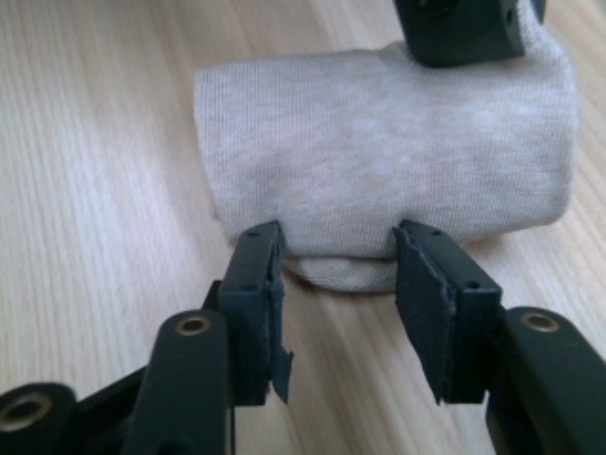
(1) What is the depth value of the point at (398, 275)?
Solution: 0.086 m
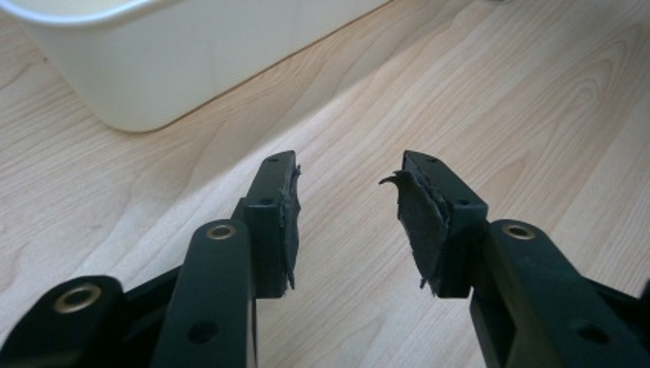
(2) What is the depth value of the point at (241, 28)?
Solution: 0.162 m
